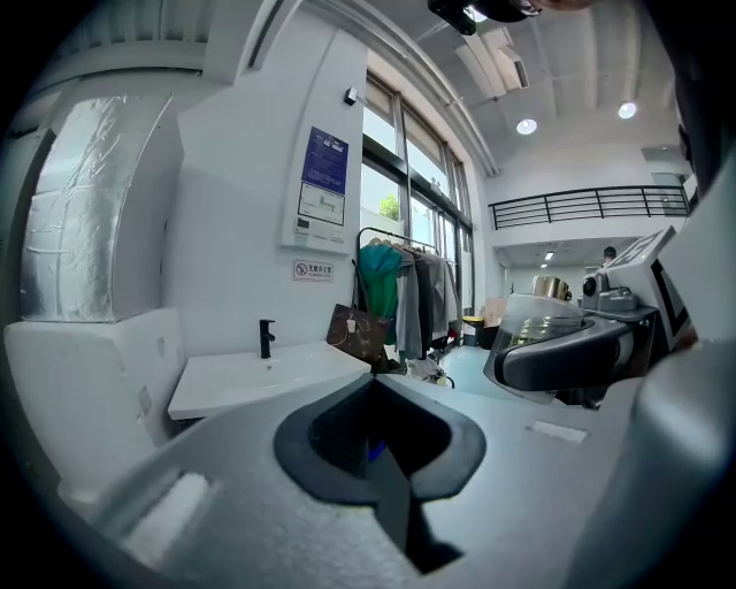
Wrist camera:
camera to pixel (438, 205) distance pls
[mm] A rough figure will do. 2467
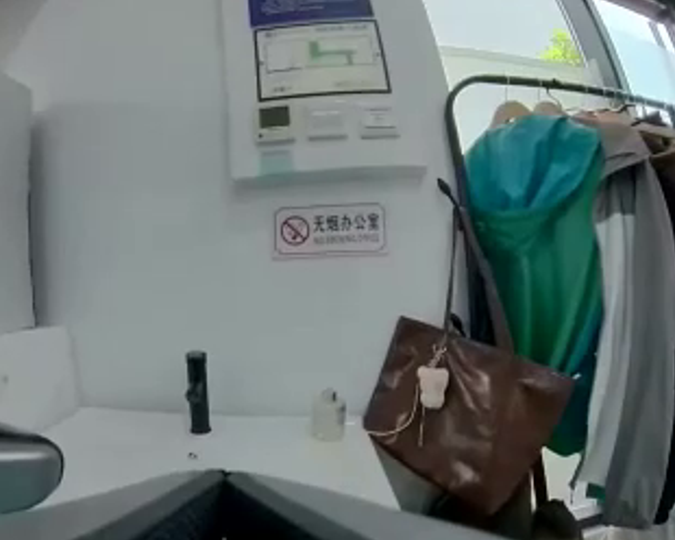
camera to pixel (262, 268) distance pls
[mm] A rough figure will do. 717
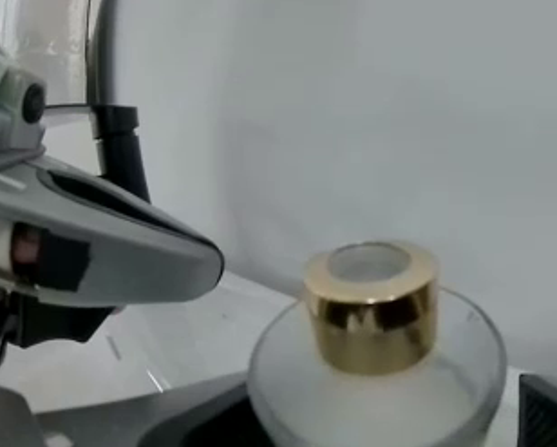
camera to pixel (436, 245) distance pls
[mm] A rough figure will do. 132
